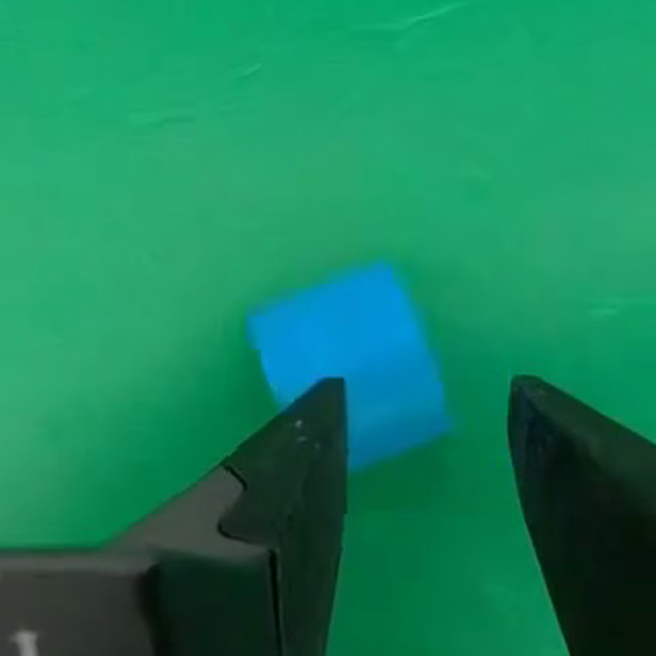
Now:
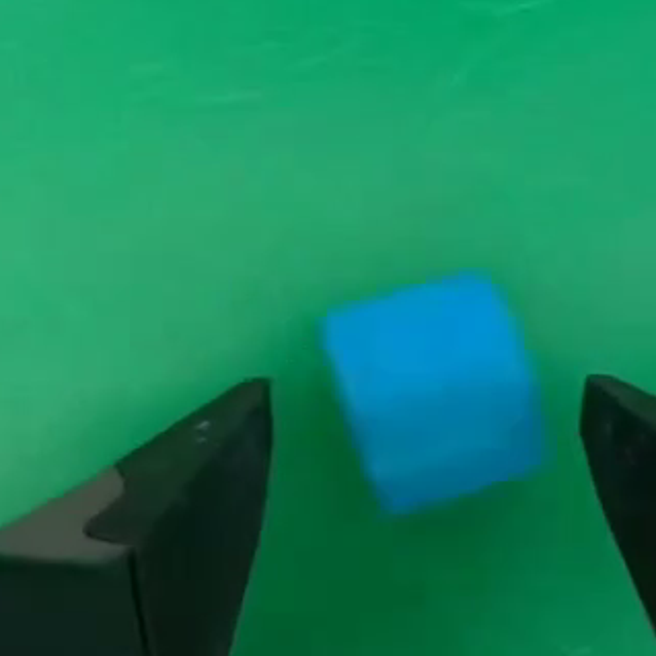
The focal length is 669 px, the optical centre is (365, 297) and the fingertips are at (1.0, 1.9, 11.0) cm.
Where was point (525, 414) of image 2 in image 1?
[429, 385]
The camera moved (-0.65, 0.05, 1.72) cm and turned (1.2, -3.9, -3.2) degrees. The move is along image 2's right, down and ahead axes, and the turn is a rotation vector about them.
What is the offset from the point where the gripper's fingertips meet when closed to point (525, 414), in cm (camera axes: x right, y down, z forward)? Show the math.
Match in image 1: (429, 385)
Lens distortion: small
With the camera's turn undone = (429, 385) rotated by (-1.2, 3.9, 3.2) degrees = (470, 405)
Disparity in x = 470 - 525 = -55 px
Pixels from centre = 470 - 365 = 105 px
Depth = (focal length * move right - pixels from centre * move ahead) / disparity = (669 * (-0.65) - 105 * 1.72) / (-55) = (-434.85 - 180.6) / (-55) = -615.45 / (-55) = 11.2 cm
Right of the camera = (x - centre x) * depth / focal length = (525 - 365) * 11.2 / 669 = 2.7 cm
Down from the camera = (y - centre y) * depth / focal length = (414 - 297) * 11.2 / 669 = 2.0 cm
From the fingertips = (right, down, depth) - fingertips = (2.7, 2.0, 11.2) - (1.0, 1.9, 11.0) = (1.7, 0.1, 0.2) cm
Between the fingers? yes
